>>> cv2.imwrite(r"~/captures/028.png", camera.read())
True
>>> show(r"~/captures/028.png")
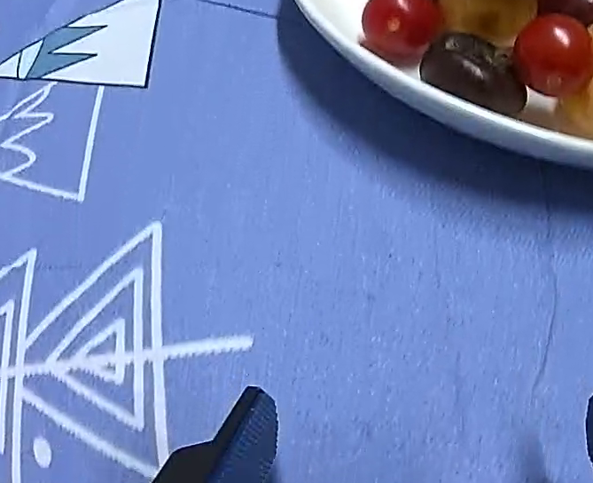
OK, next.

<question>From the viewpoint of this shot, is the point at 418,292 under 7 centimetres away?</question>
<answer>No.</answer>
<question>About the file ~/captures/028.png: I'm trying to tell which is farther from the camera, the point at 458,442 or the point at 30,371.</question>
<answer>point at 30,371</answer>
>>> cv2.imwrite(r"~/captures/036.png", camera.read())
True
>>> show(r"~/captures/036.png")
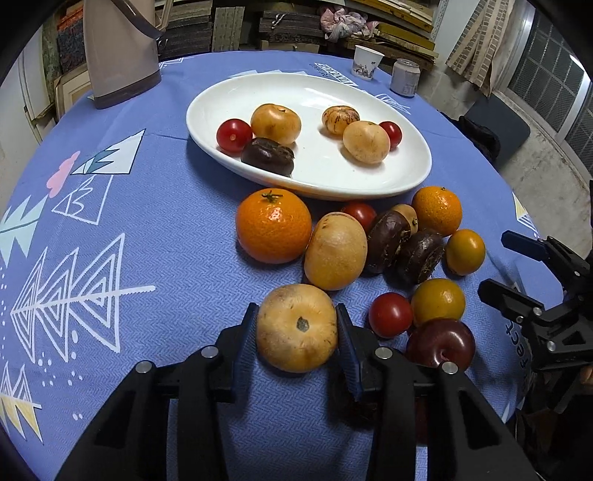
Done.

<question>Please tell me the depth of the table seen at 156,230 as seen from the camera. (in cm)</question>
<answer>14.3</answer>
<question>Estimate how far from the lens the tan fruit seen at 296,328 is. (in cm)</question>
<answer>9.9</answer>
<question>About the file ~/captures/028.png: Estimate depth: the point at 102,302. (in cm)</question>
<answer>17.8</answer>
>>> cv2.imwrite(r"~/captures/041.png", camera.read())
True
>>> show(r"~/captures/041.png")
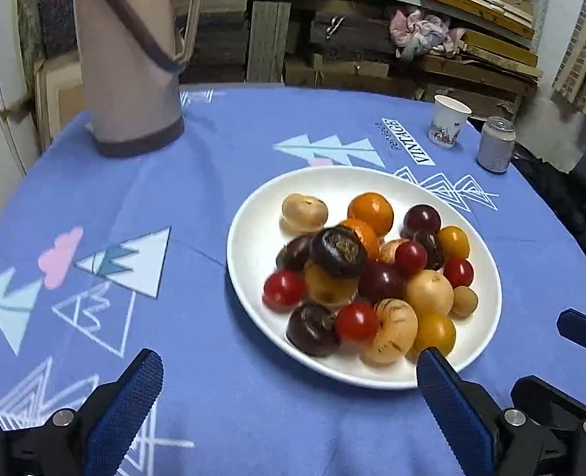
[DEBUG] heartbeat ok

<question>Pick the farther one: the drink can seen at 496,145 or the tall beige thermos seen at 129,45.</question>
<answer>drink can</answer>
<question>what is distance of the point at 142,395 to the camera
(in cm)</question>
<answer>9.0</answer>
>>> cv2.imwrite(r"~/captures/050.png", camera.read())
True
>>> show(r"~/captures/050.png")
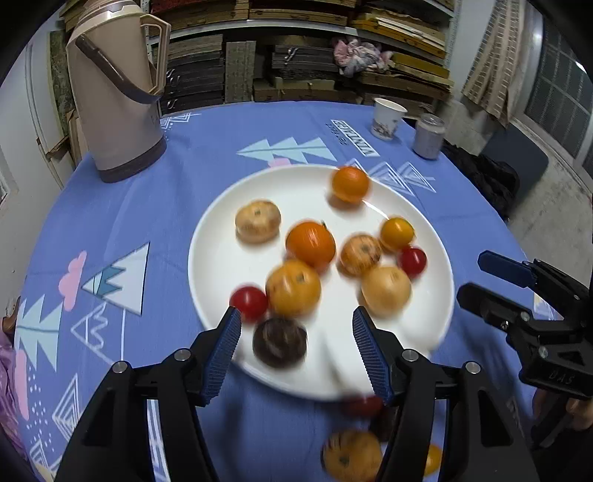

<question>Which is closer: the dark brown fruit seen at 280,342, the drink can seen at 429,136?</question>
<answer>dark brown fruit</answer>
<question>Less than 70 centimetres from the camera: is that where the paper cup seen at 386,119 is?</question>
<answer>Yes.</answer>
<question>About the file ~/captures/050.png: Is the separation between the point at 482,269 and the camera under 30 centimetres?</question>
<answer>Yes.</answer>
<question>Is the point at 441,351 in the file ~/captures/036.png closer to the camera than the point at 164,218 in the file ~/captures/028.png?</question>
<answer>Yes.</answer>
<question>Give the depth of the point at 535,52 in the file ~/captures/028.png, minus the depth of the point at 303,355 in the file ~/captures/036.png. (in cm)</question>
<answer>6.6</answer>
